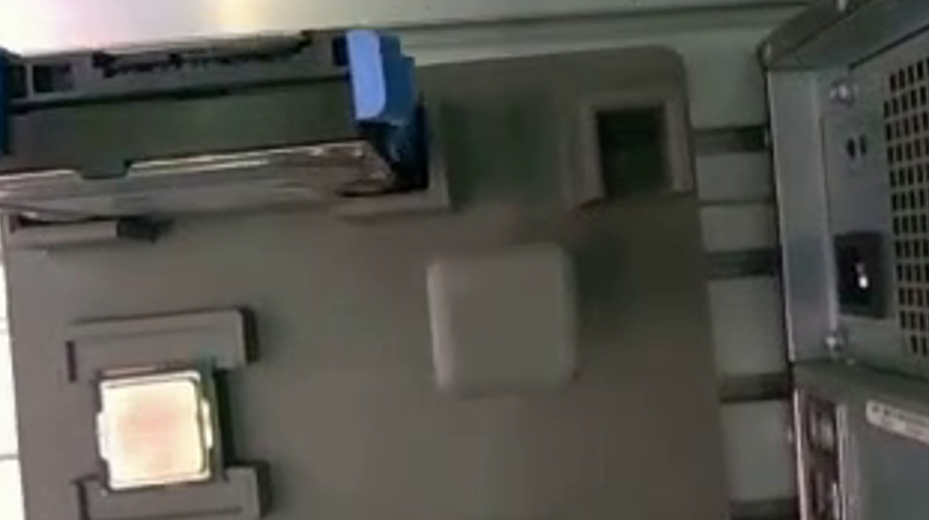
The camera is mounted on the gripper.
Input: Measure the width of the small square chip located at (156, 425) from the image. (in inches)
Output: 1.4 inches
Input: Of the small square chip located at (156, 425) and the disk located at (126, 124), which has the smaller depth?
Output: the disk
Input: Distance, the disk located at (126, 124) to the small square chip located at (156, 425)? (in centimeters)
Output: 15.6 centimeters
